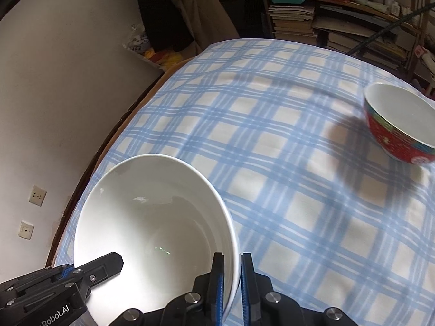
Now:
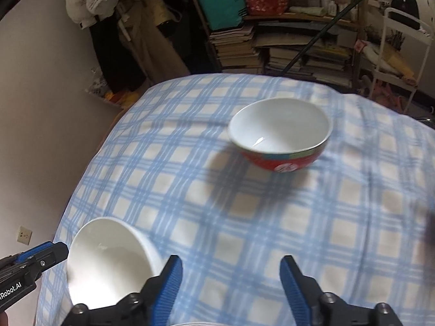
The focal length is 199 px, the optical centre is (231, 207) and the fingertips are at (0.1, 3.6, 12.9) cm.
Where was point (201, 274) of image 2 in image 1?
[321, 266]
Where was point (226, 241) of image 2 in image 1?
[358, 228]
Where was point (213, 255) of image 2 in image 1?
[340, 244]
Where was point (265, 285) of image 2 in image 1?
[390, 281]
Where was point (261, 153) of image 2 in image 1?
[412, 140]
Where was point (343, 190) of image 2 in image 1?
out of view
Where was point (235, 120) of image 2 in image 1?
[370, 96]
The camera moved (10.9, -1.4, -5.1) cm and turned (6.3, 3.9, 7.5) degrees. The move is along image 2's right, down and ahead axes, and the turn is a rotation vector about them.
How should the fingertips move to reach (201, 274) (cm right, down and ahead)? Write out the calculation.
In image 1: (321, 266)
Lens distortion: too large to triangulate
Depth ≈ 20.2 cm
Right of the camera ≈ -3.2 cm
Down from the camera ≈ 7.1 cm
From the fingertips = (right, down, depth) − fingertips = (-3.2, 7.1, 20.2) − (0.1, 3.6, 12.9) = (-3.3, 3.5, 7.3) cm
Is that point where the fingertips would close? no
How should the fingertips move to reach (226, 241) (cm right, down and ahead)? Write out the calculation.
In image 1: (358, 228)
Lens distortion: too large to triangulate
Depth ≈ 20.5 cm
Right of the camera = (x − centre x) × depth ÷ focal length = (226 − 231) × 20.5 ÷ 199 = -0.5 cm
Down from the camera = (y − centre y) × depth ÷ focal length = (241 − 207) × 20.5 ÷ 199 = 3.5 cm
From the fingertips = (right, down, depth) − fingertips = (-0.5, 3.5, 20.5) − (0.1, 3.6, 12.9) = (-0.6, -0.1, 7.6) cm
Is that point where the fingertips would close? no
